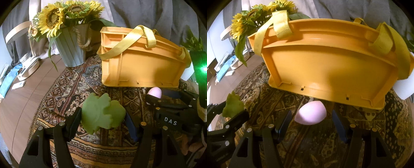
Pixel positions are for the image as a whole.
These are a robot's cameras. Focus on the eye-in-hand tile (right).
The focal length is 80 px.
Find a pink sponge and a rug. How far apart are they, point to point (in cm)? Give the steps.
Pink sponge: pixel (310, 112), depth ≈ 11.7 cm
Rug: pixel (271, 90), depth ≈ 18.8 cm
Difference in the image plane ≈ 10.6 cm
Depth difference = 18.8 - 11.7 = 7.1 cm
Total distance = √(difference in the image plane² + depth difference²) = √(10.6² + 7.1²) = 12.8 cm
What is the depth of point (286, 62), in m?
0.129
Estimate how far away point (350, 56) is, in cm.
8.6
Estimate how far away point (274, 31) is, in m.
0.073
